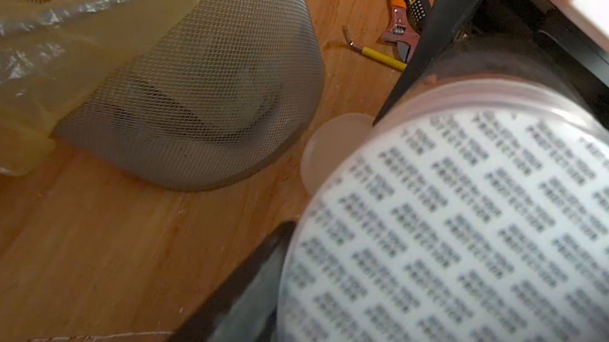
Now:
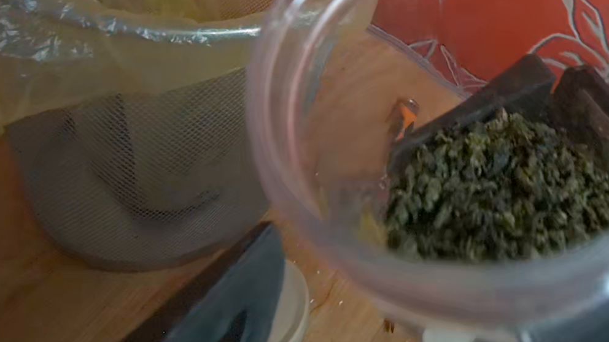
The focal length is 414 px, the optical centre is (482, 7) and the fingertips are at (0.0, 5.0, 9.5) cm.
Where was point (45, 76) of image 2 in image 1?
[39, 85]
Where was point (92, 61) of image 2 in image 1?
[67, 54]
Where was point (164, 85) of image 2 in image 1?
[149, 40]
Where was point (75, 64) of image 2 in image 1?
[54, 63]
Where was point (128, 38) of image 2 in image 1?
[79, 20]
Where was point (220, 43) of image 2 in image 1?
out of view
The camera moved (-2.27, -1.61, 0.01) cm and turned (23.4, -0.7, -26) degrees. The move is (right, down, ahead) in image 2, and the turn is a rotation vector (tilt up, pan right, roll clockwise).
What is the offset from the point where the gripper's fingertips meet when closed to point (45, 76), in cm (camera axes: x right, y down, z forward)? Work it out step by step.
Match in image 1: (39, 85)
Lens distortion: small, but non-square pixels can throw off triangulation
Estimated depth ~ 21.0 cm
Right of the camera ~ -22.3 cm
Down from the camera ~ 3.3 cm
From the fingertips = (right, down, depth) - fingertips = (-22.3, 3.3, 21.0) - (0.0, 5.0, 9.5) = (-22.3, -1.7, 11.5) cm
Would closing now pinch that exact spot? no
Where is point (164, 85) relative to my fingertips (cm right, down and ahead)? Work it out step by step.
Match in image 1: (149, 40)
Lens distortion: small
With the camera's turn undone = (149, 40) rotated by (-23.4, 0.7, 26) degrees = (125, 54)
Shift in x = 125 - 164 = -39 px
Pixels from centre = 125 - 482 = -357 px
Depth = (focal length * move right - pixels from centre * move ahead) / shift = (414 * (-2.27) - (-357) * 0.01) / (-39) = (-939.78 - (-3.57)) / (-39) = -936.21 / (-39) = 24.0 cm
Right of the camera ~ -18.5 cm
Down from the camera ~ 4.3 cm
From the fingertips = (right, down, depth) - fingertips = (-18.5, 4.3, 24.0) - (0.0, 5.0, 9.5) = (-18.5, -0.7, 14.5) cm
Would closing now pinch that exact spot? no
